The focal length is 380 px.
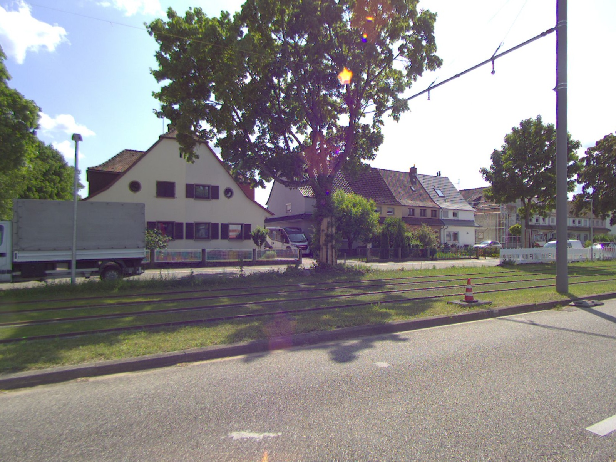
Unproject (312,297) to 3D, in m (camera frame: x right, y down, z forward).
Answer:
(0.11, 1.66, 9.93)

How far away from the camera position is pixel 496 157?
26466mm

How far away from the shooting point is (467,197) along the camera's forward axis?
187 ft

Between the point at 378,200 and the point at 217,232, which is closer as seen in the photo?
the point at 217,232

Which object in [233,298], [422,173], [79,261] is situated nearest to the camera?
[233,298]

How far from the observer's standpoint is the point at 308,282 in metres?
13.3

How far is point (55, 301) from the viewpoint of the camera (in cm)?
933

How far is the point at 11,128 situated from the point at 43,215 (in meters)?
2.76

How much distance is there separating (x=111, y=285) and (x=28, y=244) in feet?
10.1

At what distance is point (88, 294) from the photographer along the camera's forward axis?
1028 cm

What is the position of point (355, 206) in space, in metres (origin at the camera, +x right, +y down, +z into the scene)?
(4.35, -2.17, 34.28)

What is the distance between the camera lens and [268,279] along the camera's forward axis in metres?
13.7

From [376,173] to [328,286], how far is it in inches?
1440

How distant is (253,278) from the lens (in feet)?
45.5

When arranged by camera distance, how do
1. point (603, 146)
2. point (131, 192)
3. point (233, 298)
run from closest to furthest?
point (233, 298)
point (131, 192)
point (603, 146)

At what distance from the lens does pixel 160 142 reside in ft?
89.2

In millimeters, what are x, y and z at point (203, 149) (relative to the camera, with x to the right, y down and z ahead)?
(-7850, -5844, 28659)

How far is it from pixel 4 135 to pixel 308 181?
428 inches

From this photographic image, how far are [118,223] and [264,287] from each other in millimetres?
5712

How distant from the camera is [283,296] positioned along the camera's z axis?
9.85 m

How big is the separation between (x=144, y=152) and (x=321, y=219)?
15583mm

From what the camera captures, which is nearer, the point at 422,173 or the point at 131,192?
the point at 131,192
